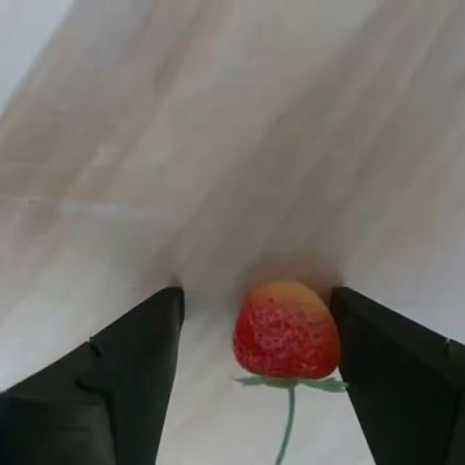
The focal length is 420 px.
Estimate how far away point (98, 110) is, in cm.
8.8
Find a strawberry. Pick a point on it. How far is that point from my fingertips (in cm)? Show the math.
Where the fingertips would meet: at (255, 309), depth ~ 11.0 cm
Strawberry: at (287, 331), depth ~ 9.2 cm
Forward = object depth - fingertip depth = 9.2 - 11.0 = -1.8 cm
Right of the fingertips ~ 0.6 cm
Down from the fingertips ~ 0.2 cm
Straight-line distance = sqrt(forward**2 + right**2 + down**2) = sqrt((-1.8)**2 + 0.6**2 + 0.2**2) = 1.9 cm
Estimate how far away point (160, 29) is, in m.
0.082
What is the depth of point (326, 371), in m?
0.093
